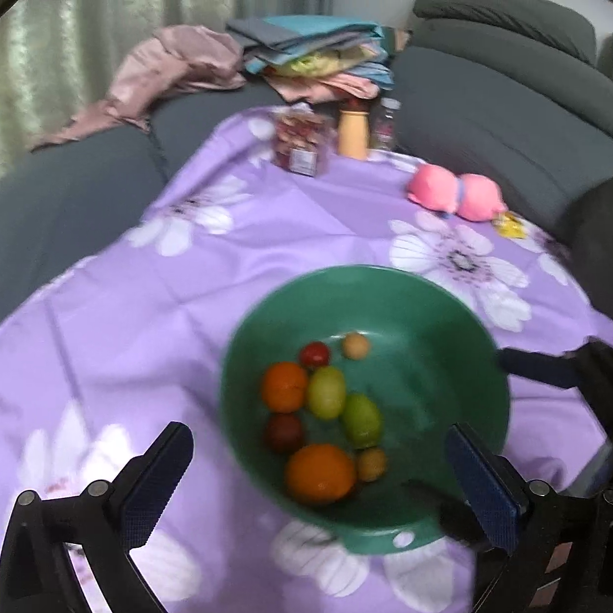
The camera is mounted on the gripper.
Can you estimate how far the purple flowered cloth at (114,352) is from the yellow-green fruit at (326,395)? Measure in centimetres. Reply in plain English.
The real-world distance between the yellow-green fruit at (326,395) and the purple flowered cloth at (114,352) is approximately 23.8 centimetres.
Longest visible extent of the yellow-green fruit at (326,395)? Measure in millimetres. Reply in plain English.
End to end, the yellow-green fruit at (326,395) spans about 43 millimetres.
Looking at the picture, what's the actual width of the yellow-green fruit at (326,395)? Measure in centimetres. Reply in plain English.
The yellow-green fruit at (326,395) measures 3.0 centimetres across.
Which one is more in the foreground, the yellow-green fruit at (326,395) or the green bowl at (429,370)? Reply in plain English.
Of the green bowl at (429,370) and the yellow-green fruit at (326,395), the one nearer the lens is the yellow-green fruit.
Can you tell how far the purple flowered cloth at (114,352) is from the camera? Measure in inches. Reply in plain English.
The range from the camera to the purple flowered cloth at (114,352) is 10.9 inches.
